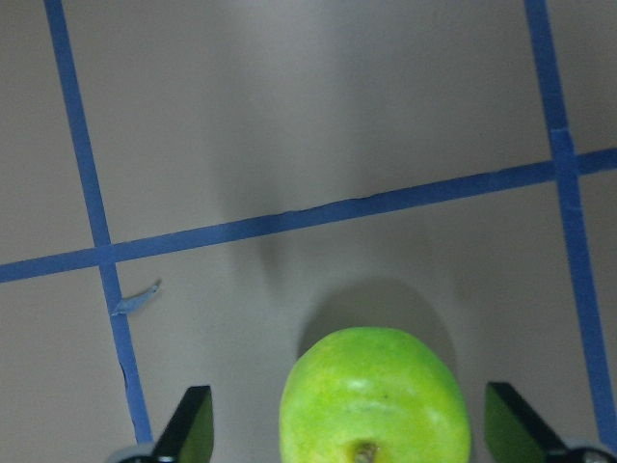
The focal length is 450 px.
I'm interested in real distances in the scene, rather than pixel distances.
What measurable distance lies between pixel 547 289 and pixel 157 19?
207 millimetres

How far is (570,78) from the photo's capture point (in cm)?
18.5

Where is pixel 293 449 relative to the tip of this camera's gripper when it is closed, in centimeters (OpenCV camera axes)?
(-2.0, 3.1, 2.3)

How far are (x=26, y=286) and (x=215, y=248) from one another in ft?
0.313

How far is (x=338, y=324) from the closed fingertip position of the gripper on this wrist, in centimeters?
4.1

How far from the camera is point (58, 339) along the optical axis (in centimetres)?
21.3

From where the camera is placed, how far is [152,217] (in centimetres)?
20.6

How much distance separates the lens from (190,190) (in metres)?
0.203

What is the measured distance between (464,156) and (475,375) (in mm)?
94

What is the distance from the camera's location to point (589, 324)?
0.627 ft

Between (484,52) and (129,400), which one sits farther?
(129,400)

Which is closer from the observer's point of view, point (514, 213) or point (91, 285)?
point (514, 213)

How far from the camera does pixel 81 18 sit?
204 millimetres

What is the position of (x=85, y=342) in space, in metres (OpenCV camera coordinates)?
(-0.107, 0.052, 0.212)

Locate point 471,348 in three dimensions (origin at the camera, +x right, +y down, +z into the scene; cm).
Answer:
(6.9, 5.0, 19.3)

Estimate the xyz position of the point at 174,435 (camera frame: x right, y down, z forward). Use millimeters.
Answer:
(-36, 53, 117)

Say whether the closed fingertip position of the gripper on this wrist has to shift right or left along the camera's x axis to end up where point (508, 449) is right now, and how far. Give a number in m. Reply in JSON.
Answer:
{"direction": "right", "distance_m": 0.044}

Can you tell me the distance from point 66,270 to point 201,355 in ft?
0.251

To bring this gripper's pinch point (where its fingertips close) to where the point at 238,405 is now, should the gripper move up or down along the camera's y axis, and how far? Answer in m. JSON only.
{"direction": "down", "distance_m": 0.021}

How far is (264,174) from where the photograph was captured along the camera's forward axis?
198 mm

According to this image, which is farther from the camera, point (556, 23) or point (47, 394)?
point (47, 394)

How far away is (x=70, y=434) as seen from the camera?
21.6cm

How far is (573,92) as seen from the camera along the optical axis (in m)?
0.185

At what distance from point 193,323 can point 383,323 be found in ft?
0.282

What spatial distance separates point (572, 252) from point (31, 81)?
0.839 feet
